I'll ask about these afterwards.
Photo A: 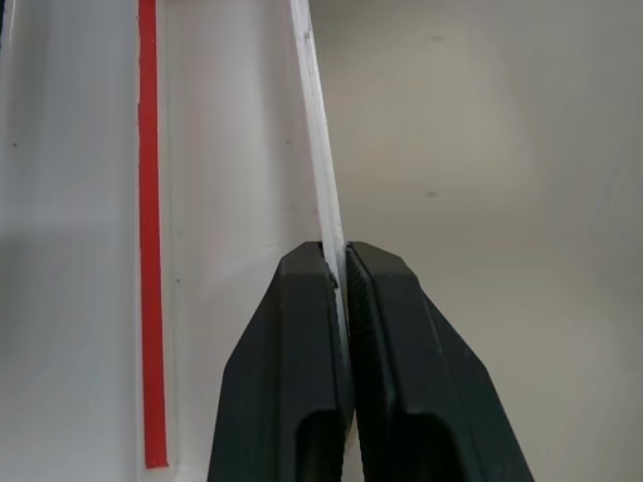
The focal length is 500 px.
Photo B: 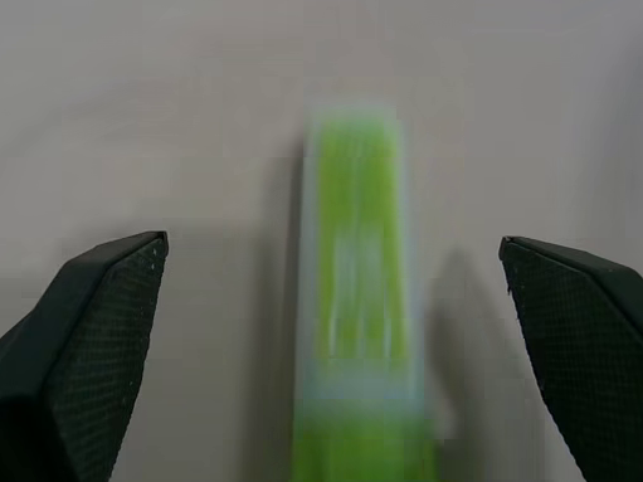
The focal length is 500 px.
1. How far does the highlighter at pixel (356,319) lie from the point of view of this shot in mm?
95 mm
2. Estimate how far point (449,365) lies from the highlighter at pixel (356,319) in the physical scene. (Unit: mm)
25 mm
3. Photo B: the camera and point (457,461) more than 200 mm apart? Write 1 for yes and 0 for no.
0
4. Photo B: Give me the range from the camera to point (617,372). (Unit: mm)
69 mm
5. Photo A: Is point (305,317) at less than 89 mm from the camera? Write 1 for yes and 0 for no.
1
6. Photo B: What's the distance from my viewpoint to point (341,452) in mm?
84 mm
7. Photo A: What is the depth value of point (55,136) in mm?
124 mm
